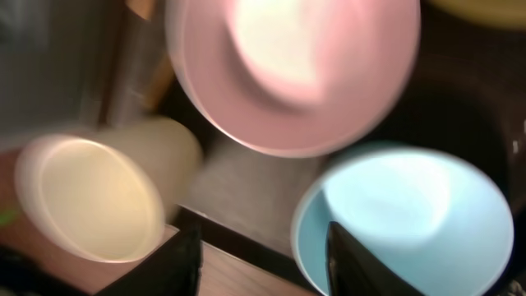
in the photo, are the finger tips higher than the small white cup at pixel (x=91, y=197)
No.
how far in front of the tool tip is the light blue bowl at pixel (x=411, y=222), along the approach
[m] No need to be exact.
0.08m in the pointing direction.
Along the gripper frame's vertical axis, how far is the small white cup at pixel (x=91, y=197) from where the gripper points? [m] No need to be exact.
The TCP, moving up or down in the end effector's frame to center on the small white cup at pixel (x=91, y=197), needs to go 0.02m down.
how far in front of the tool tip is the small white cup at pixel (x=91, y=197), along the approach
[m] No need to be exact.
0.06m in the pointing direction.
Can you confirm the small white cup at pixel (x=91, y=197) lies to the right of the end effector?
No.
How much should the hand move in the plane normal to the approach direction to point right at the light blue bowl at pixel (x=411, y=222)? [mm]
The gripper should go 111mm to the right and 61mm down.
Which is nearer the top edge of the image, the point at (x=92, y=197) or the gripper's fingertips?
The point at (x=92, y=197) is nearer the top of the image than the gripper's fingertips.
